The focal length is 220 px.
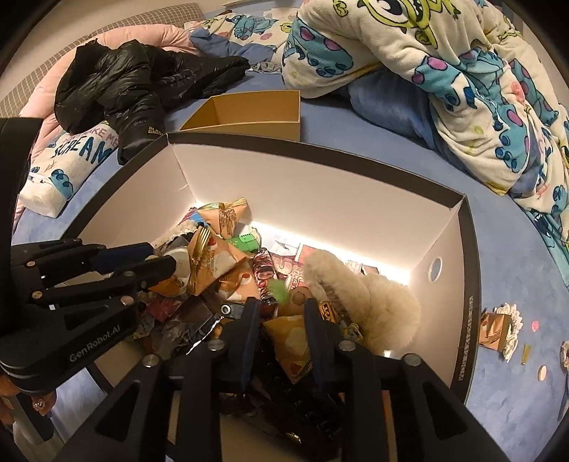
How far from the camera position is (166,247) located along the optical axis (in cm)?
19.7

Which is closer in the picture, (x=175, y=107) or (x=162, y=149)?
(x=162, y=149)

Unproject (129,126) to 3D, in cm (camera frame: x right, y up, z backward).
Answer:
(-33.4, 26.4, -34.4)

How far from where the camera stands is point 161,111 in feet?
1.314

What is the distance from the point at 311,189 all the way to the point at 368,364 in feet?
0.513

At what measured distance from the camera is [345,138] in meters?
0.377

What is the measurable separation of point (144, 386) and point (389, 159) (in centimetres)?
42.3

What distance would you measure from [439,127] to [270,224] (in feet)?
1.278

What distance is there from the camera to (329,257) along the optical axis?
0.147 meters

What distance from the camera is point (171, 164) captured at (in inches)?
9.17

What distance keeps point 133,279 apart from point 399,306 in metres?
0.172

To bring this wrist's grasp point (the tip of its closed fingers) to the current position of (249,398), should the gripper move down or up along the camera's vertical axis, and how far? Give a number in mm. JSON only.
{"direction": "down", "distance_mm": 78}

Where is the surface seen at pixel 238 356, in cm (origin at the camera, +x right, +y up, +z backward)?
(-1.6, -4.1, -7.2)

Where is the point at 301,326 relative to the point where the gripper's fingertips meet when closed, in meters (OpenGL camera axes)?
(0.013, -0.018, -0.010)

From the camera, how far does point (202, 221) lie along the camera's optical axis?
0.258m

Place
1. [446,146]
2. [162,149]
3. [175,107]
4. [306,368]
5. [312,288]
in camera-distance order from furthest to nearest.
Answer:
[175,107], [446,146], [162,149], [312,288], [306,368]

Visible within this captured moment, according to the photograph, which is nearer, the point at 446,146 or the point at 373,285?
the point at 373,285

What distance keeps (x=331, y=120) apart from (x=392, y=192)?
1.217ft

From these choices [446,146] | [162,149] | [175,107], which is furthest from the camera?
[175,107]

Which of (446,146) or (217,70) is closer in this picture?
(446,146)

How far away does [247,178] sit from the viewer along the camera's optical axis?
8.46 inches

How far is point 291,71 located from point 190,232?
49.2 cm

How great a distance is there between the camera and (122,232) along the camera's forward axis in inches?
7.79

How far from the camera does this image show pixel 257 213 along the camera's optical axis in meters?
0.250

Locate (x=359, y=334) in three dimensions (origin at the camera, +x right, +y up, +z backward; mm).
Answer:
(57, -64, -142)

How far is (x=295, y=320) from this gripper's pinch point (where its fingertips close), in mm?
22

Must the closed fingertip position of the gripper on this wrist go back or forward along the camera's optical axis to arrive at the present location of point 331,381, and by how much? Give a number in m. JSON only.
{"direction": "back", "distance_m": 0.072}
